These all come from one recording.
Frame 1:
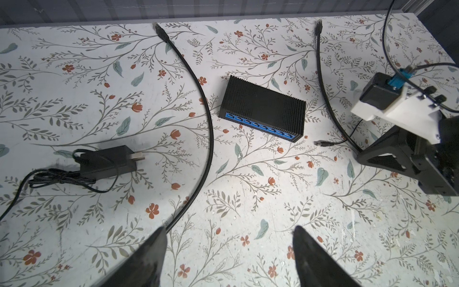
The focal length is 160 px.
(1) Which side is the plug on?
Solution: Left
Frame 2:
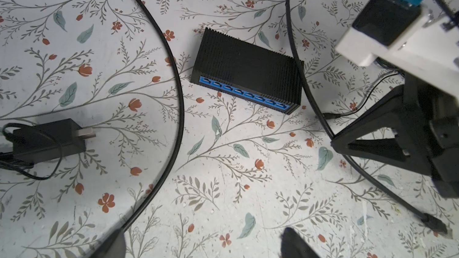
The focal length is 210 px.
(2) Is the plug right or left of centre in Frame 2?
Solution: Left
